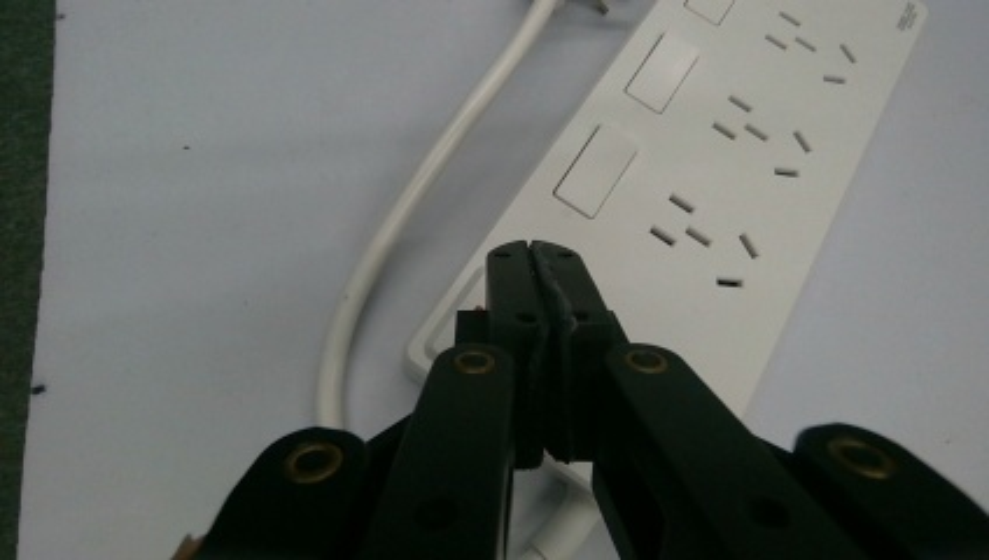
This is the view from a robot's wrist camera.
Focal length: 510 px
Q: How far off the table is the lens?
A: 0.16 metres
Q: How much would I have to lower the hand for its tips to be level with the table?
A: 0.05 metres
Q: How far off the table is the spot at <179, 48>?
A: 0.00 metres
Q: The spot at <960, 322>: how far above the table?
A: 0.00 metres
